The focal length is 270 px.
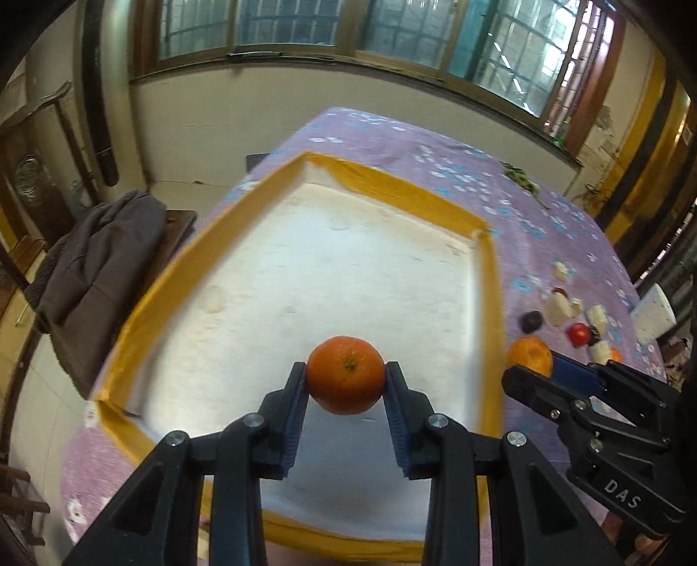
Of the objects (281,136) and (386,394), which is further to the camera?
(281,136)

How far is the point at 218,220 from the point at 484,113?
133.7cm

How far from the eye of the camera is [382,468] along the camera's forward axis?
14.2cm

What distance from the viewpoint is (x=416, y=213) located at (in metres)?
0.289

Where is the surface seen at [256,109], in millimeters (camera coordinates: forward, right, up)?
(1071, -449, 985)

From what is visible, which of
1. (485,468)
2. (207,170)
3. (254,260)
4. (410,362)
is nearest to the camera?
(485,468)

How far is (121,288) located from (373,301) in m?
0.520

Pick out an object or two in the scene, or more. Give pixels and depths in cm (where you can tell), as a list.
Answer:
- yellow-rimmed white tray [490, 305]: 20.7 cm
- deep orange tangerine [346, 375]: 10.1 cm
- white cup [654, 311]

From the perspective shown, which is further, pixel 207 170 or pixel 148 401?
pixel 207 170

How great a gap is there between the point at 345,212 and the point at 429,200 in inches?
3.75

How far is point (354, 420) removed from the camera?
0.158 meters

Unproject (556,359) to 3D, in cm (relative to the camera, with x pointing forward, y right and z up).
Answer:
(12.2, 13.0, -3.6)

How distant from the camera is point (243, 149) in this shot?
1.271 metres

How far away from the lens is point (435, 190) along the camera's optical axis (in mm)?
367

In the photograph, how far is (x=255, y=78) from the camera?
0.933m

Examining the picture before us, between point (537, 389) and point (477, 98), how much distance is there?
54.49 inches

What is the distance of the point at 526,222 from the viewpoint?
0.383 meters

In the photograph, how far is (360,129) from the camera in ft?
1.501
